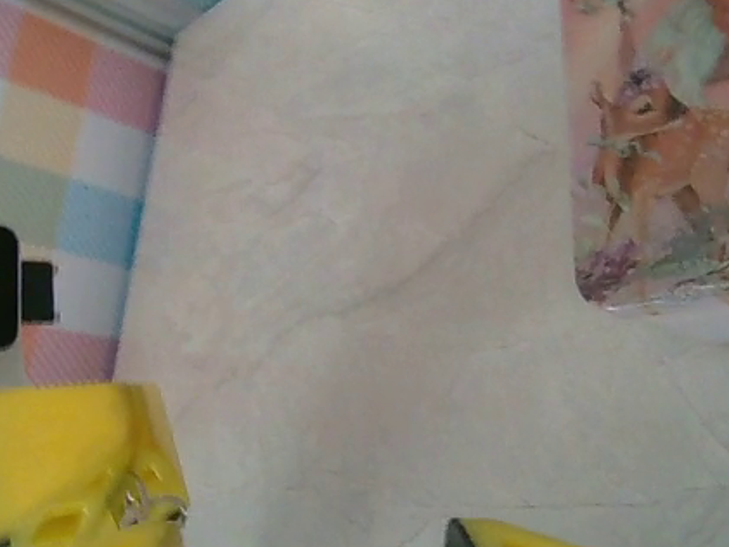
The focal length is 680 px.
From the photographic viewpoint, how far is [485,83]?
416mm

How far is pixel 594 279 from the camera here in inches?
9.39

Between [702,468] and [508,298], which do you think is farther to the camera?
[508,298]

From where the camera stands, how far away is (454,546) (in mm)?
90

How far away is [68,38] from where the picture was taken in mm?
782

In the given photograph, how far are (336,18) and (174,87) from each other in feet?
0.988

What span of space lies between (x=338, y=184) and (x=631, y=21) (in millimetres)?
276

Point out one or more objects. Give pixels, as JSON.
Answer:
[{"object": "small silver fleck", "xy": [130, 513]}]

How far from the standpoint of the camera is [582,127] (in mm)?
255

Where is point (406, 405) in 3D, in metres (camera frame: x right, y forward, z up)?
(0.024, 0.403, -0.078)

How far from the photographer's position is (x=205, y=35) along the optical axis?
2.439 feet

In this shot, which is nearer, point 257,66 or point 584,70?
point 584,70

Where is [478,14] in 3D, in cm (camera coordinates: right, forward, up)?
(7.0, 43.5, 16.1)

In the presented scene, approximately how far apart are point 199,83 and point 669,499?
612 mm

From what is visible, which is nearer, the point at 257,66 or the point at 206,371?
the point at 206,371

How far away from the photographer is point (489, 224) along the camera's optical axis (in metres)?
0.390

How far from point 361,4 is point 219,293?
26.5cm

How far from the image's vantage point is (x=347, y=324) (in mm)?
459
